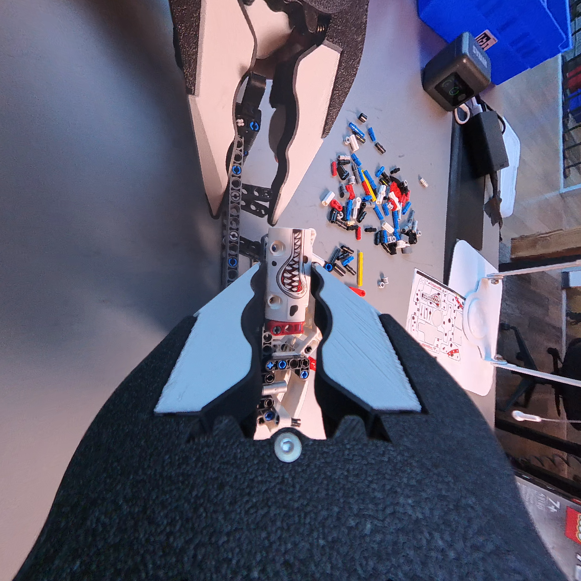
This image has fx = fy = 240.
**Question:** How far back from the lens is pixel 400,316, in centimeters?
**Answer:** The z-distance from the camera to pixel 400,316 is 31.6 centimeters.

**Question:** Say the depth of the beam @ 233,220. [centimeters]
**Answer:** In camera coordinates, the beam @ 233,220 has a depth of 15.3 centimeters.

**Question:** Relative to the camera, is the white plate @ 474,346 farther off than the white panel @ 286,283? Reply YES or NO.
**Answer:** YES.

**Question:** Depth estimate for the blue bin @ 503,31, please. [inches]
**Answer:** Measured from the camera, the blue bin @ 503,31 is 15.4 inches away.

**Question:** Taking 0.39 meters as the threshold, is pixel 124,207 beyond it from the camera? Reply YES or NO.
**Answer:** NO.

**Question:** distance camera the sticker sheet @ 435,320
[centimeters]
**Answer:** Looking through the camera, the sticker sheet @ 435,320 is about 34.7 centimeters away.

